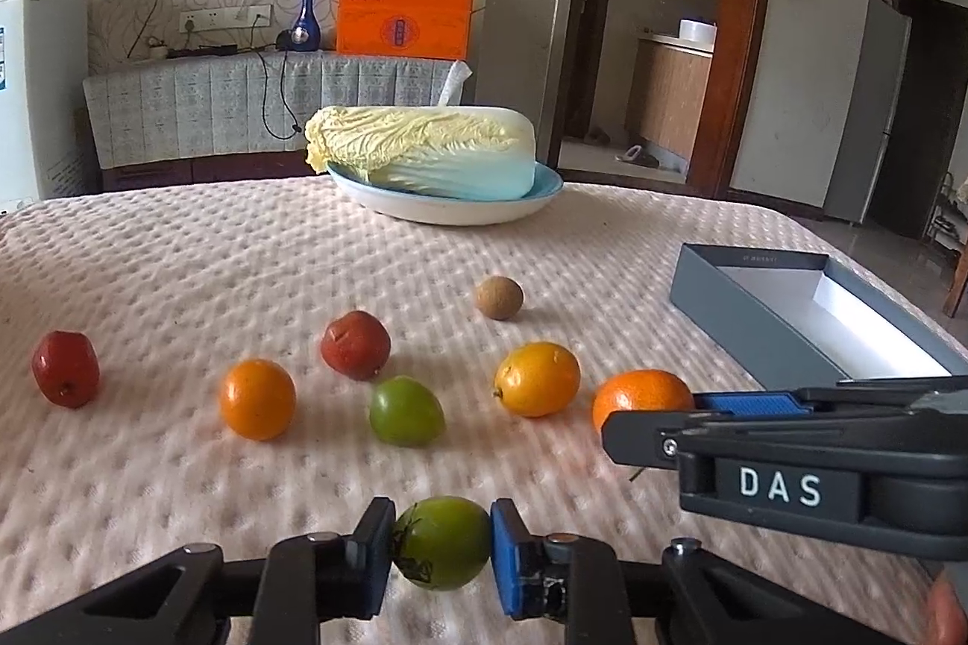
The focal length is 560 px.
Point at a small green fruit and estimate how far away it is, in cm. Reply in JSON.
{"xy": [440, 545], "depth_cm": 13.1}
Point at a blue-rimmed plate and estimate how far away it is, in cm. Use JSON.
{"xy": [444, 209], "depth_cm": 39.6}
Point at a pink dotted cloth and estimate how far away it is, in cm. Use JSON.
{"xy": [145, 272], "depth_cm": 32.1}
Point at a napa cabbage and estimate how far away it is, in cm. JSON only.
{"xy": [422, 145], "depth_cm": 41.6}
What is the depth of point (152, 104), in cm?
140.2
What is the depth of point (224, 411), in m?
0.20
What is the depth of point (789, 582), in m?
0.17
